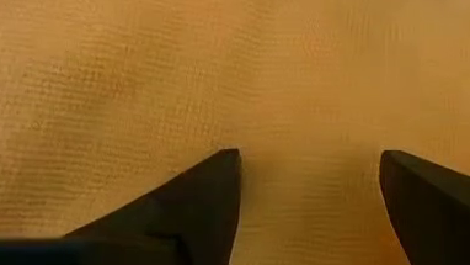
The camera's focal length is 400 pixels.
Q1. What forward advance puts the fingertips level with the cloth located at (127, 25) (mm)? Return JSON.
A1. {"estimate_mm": 14}

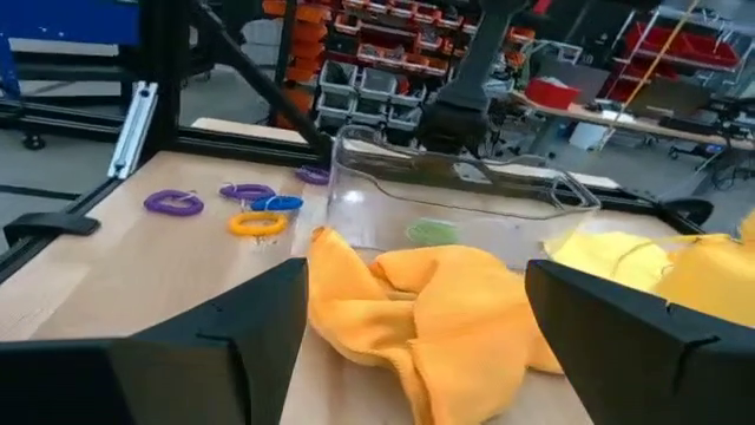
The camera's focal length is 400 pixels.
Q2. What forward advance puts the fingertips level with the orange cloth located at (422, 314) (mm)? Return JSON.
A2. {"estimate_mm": 153}

